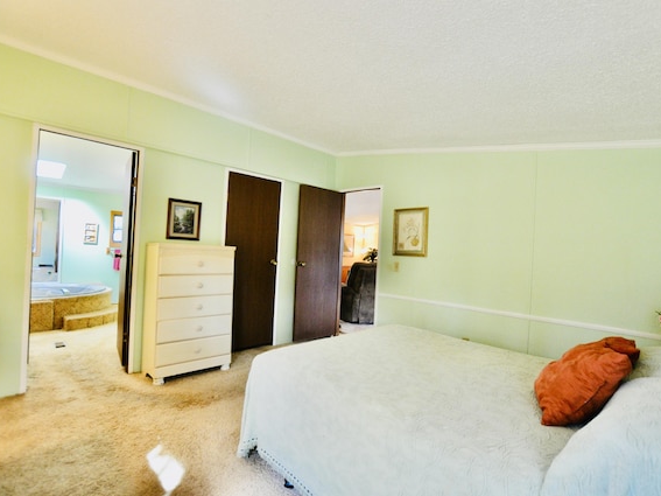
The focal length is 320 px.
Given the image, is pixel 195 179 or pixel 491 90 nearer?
pixel 491 90

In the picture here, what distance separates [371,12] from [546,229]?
2454mm

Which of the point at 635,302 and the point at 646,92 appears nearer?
the point at 646,92

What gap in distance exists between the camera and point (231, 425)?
7.07ft

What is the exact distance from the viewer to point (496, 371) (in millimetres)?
1762

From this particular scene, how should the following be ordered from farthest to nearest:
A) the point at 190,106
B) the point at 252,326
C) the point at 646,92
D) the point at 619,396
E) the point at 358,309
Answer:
the point at 358,309
the point at 252,326
the point at 190,106
the point at 646,92
the point at 619,396

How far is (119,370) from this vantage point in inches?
119

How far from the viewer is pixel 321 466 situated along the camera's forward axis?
4.50ft

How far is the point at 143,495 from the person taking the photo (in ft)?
5.09

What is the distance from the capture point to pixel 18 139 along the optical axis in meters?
2.44

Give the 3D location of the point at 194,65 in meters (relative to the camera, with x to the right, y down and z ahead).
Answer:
(-1.03, -1.38, 2.48)

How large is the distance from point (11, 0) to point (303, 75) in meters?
1.74

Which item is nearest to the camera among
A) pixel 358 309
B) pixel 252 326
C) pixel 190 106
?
pixel 190 106

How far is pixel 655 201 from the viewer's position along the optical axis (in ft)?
8.31

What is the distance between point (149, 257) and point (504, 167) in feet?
11.5

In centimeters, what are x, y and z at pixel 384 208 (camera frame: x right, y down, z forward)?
(69, -51, 409)

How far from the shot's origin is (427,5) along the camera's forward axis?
1635 mm

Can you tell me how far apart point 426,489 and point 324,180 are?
3854 millimetres

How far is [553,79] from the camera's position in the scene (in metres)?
2.12

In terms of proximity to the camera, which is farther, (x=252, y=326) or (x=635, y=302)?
(x=252, y=326)

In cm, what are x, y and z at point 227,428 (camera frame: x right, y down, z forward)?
(-66, 117, 212)

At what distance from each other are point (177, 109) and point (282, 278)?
2.12 meters

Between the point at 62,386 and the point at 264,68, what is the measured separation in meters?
2.94
